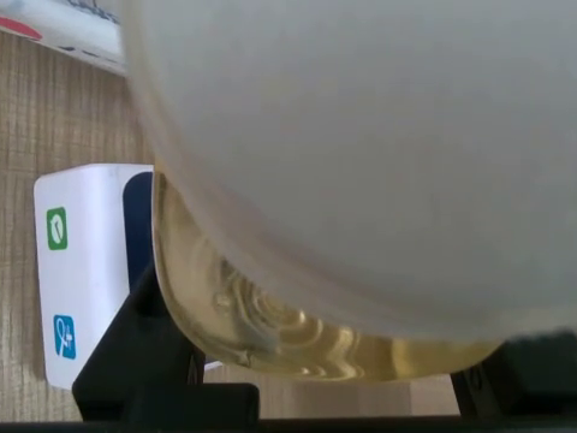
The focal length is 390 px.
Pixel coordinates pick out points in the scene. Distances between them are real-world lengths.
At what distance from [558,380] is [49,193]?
18.3 centimetres

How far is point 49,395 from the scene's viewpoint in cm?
17.7

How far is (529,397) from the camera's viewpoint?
68 millimetres

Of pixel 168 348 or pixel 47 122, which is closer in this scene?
pixel 168 348

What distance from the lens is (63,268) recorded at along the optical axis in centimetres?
16.1

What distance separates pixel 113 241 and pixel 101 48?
7.0 centimetres

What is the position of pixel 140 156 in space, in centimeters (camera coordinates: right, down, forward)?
(-8.7, -3.5, 22.5)

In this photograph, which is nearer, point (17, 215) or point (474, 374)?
point (474, 374)

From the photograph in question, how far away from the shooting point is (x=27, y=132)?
17.9cm

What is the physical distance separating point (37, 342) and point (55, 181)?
2.98 inches

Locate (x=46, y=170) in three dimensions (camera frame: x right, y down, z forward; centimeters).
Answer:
(-11.7, -2.2, 18.4)

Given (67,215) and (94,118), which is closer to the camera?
(67,215)

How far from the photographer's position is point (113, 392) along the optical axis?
6.7cm

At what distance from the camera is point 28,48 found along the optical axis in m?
0.182

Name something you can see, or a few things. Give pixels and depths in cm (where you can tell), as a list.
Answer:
- bottle [376, 181]
- scanner [94, 283]: 15.1 cm

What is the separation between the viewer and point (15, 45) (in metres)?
0.178

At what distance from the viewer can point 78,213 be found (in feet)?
0.510
